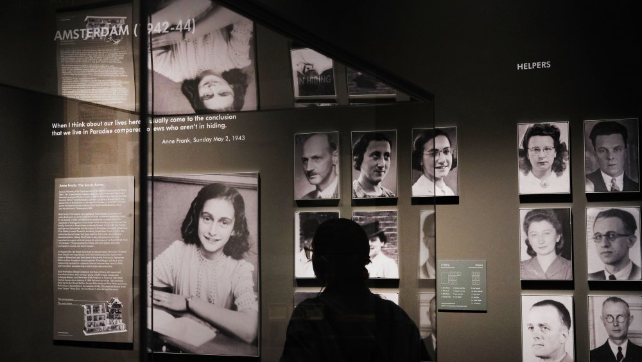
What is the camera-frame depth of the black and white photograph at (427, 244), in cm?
259.6
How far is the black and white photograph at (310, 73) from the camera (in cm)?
173.7
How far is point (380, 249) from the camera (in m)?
2.061
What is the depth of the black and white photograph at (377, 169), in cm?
207.4
